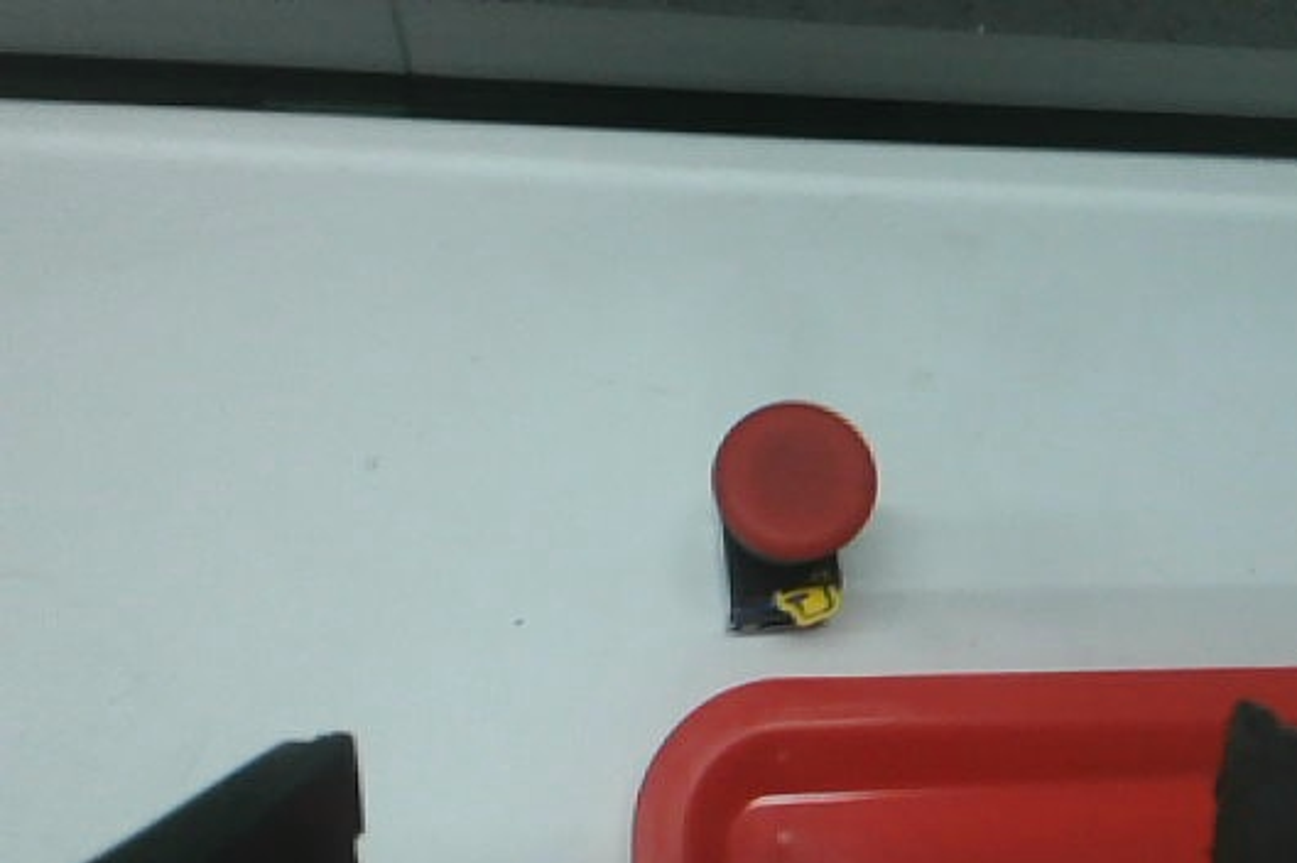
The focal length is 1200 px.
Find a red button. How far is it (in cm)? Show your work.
Pixel: (793, 467)
Edges: (714, 482), (876, 482)
Size in pixels = 876 − 714 = 162 px
True size ≈ 3.8 cm
Distance = focal length × true size ÷ size in pixels = 1200 × 3.8 ÷ 162 = 28.1 cm
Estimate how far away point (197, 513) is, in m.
0.340
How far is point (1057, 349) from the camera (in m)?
0.388
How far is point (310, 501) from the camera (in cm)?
34.4
